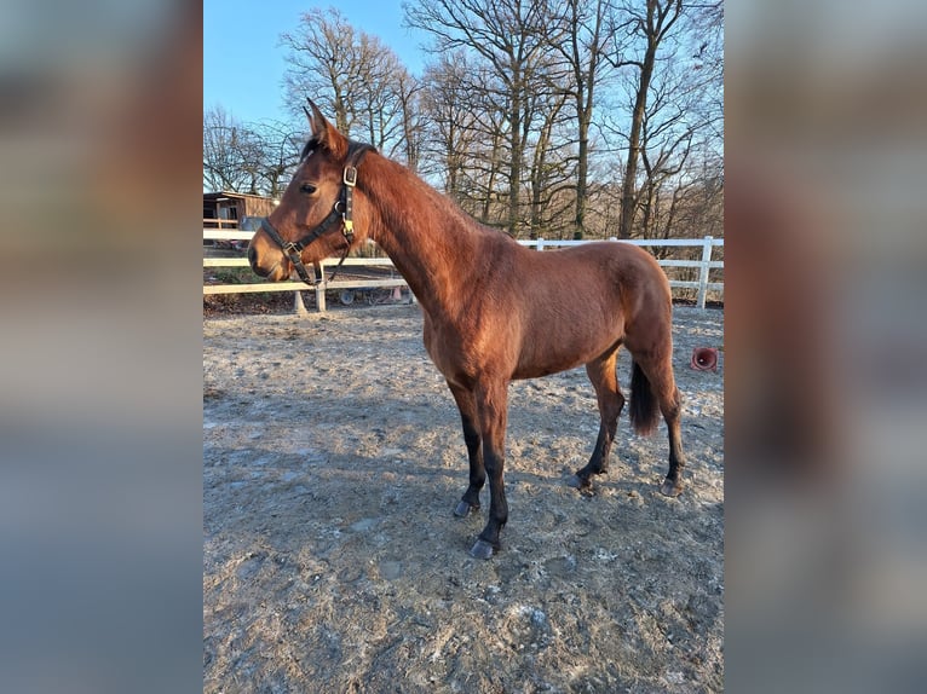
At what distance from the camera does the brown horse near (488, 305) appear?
2.06m
